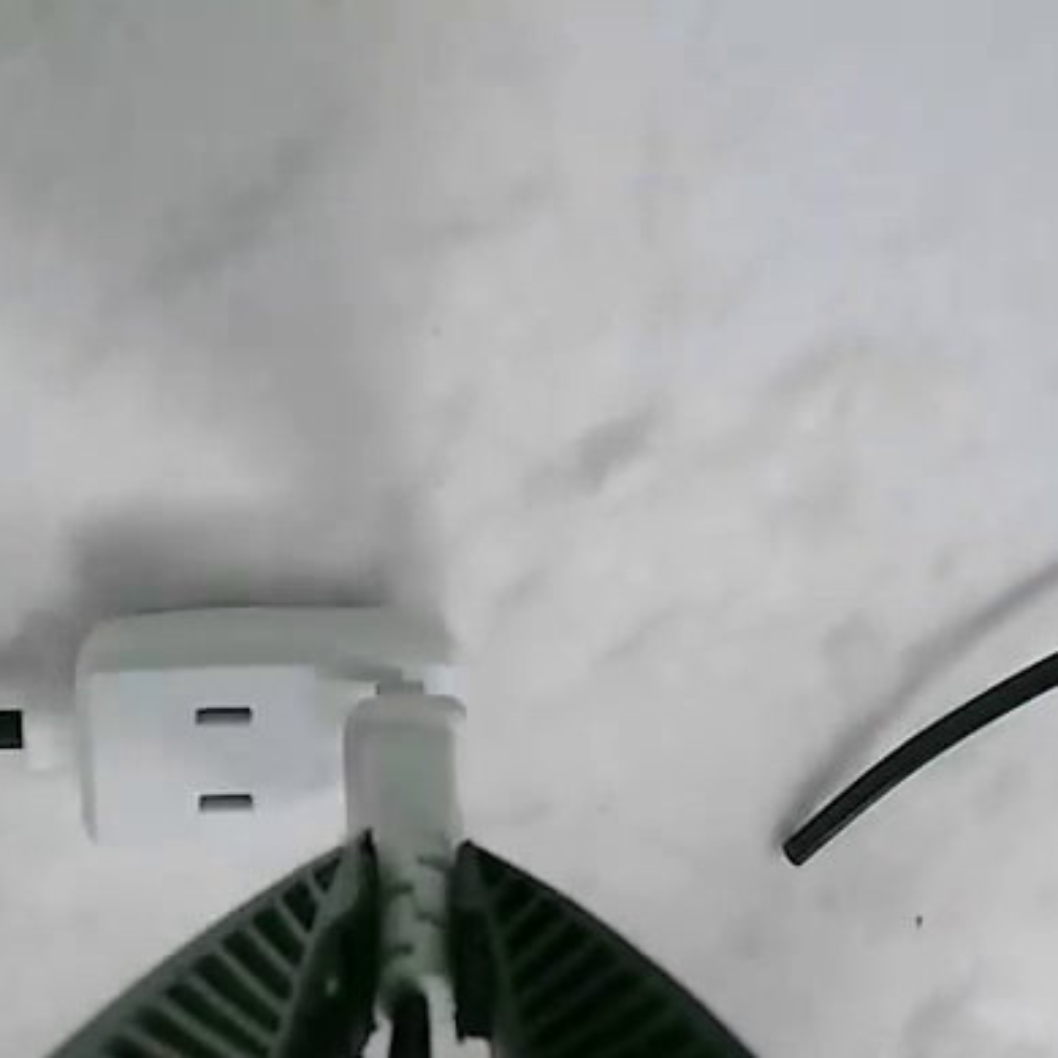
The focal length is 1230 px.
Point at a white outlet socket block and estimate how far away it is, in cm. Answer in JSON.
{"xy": [210, 712], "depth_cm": 16.8}
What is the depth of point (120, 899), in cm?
18.1
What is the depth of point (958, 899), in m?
0.21
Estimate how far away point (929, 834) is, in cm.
20.4
